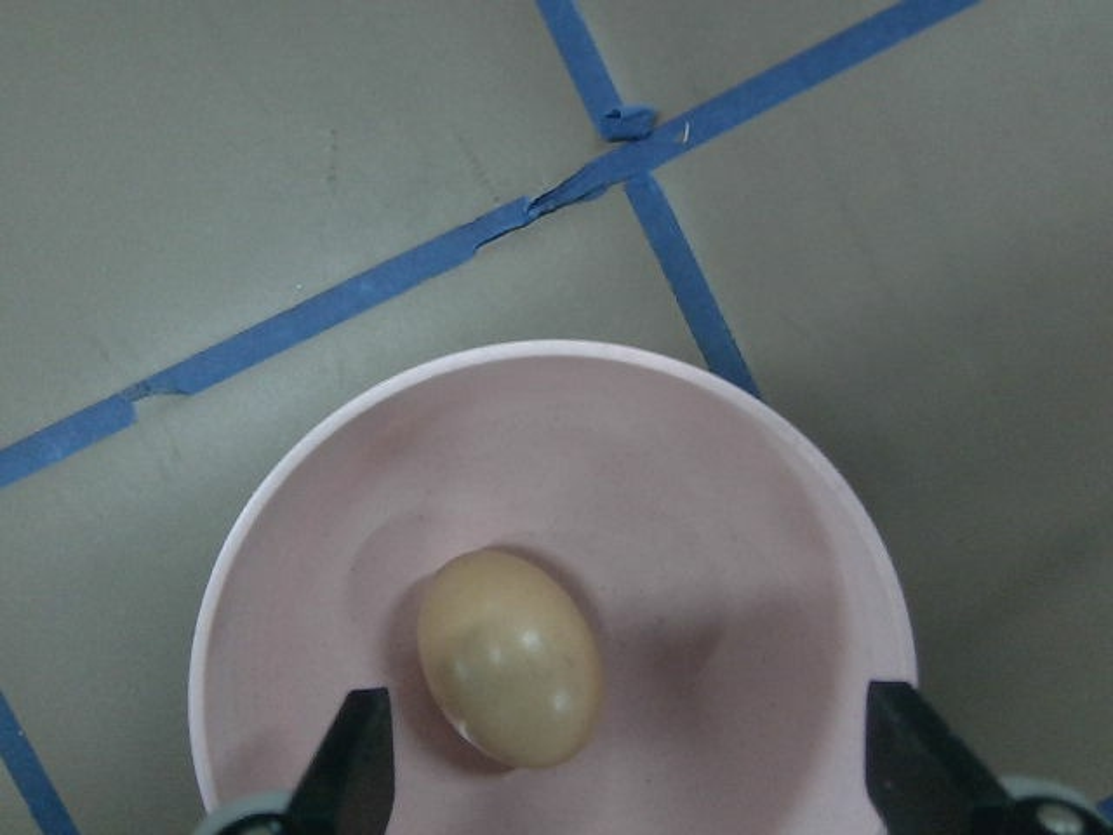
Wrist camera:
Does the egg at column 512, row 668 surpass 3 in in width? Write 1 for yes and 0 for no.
0
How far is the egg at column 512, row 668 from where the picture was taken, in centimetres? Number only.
19.2
